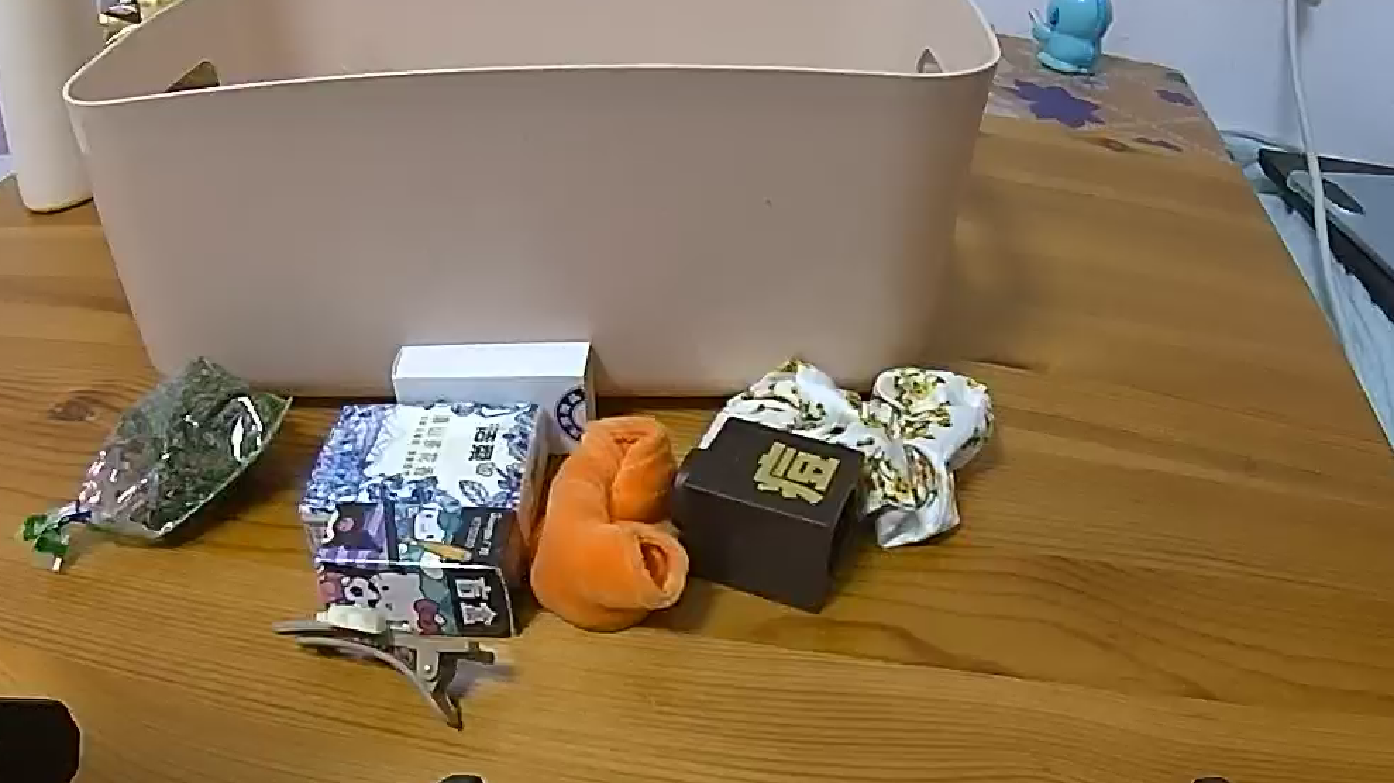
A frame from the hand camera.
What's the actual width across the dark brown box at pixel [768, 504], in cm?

My estimate is 5cm.

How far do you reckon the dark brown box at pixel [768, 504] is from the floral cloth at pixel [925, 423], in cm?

Best guess: 7cm.

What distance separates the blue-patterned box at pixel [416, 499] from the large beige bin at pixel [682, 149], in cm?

Around 12cm.

